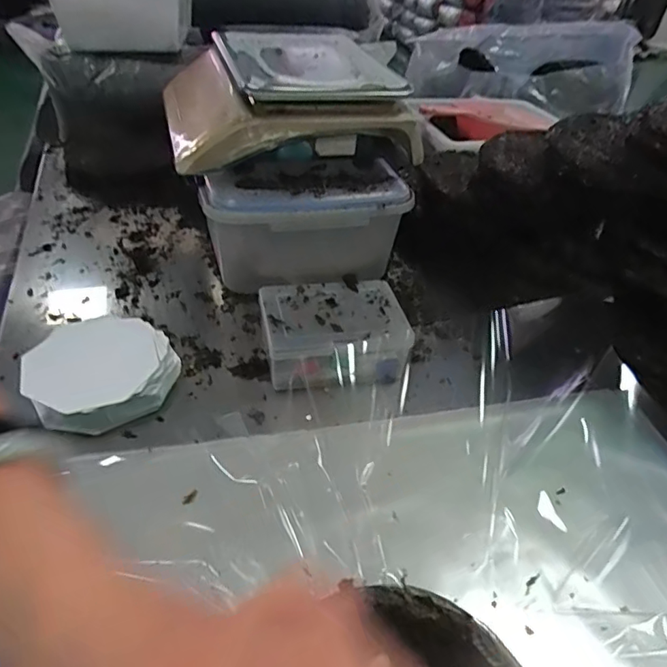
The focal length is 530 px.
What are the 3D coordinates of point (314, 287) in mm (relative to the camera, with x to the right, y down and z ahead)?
(-25, -61, 702)

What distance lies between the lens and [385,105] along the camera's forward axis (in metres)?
0.73

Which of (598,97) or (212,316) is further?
(598,97)

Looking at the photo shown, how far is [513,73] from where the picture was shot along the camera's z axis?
156.1cm

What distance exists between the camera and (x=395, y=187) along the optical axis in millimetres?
769

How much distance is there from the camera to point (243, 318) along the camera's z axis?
29.80 inches

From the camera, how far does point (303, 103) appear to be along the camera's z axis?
689mm

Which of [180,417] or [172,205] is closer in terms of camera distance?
[180,417]

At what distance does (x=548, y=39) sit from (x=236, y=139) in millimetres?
1332

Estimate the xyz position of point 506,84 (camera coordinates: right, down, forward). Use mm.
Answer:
(449, -649, 1379)

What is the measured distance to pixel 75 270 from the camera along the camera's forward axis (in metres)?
0.82

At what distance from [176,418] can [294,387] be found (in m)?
0.14

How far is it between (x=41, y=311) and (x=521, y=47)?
1515 millimetres

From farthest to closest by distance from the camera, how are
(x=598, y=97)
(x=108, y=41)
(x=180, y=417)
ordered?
(x=598, y=97) → (x=108, y=41) → (x=180, y=417)

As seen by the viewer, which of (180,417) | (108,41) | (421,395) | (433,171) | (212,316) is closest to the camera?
(180,417)

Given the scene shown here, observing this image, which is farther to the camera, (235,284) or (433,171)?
(433,171)

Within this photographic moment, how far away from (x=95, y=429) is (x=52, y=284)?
313 mm

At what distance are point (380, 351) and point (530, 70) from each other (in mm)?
1337

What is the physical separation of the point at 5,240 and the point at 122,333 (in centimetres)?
123.1

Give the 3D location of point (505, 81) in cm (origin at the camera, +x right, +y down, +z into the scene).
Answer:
(44.0, -64.6, 135.7)

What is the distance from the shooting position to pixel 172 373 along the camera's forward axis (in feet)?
2.08

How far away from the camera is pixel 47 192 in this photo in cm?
98.1

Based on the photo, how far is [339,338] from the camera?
62.8 cm
